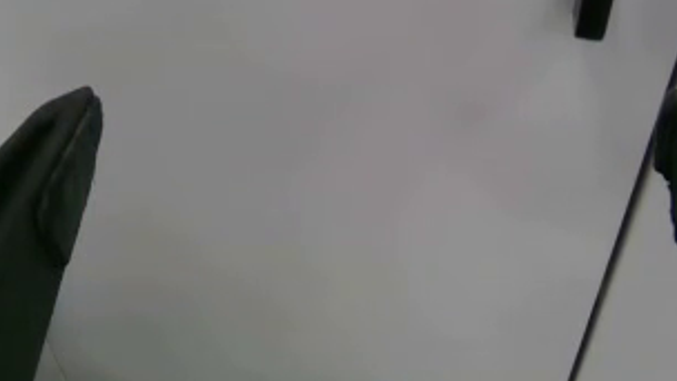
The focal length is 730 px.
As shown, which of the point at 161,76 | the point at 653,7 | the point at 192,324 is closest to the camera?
the point at 653,7

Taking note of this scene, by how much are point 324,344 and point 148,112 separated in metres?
0.188

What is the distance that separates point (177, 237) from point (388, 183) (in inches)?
6.02

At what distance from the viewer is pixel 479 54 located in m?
0.297

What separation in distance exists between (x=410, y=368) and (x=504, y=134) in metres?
0.193

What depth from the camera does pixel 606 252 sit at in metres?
0.344

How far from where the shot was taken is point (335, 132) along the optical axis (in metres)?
0.354

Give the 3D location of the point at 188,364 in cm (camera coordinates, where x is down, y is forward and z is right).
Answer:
(12.7, 54.5, -11.1)

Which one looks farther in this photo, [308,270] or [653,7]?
[308,270]

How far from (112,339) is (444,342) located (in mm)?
269

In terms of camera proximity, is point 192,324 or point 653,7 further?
point 192,324

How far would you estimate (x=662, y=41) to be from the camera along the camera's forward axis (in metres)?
0.264

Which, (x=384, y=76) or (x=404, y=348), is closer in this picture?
(x=384, y=76)

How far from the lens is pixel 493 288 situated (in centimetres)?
38.8

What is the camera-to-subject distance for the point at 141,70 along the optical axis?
0.364 meters

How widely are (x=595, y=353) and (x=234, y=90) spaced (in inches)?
9.28

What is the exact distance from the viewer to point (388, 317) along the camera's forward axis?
0.434 metres

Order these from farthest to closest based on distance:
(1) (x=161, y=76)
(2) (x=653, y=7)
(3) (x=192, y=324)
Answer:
(3) (x=192, y=324)
(1) (x=161, y=76)
(2) (x=653, y=7)

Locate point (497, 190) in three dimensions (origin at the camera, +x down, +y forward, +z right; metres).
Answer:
(0.000, 0.343, 0.074)

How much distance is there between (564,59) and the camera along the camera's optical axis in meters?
0.285

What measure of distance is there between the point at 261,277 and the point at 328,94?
0.154 m

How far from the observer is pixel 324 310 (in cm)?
45.0

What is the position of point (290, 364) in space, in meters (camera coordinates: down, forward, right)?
(0.116, 0.500, -0.033)
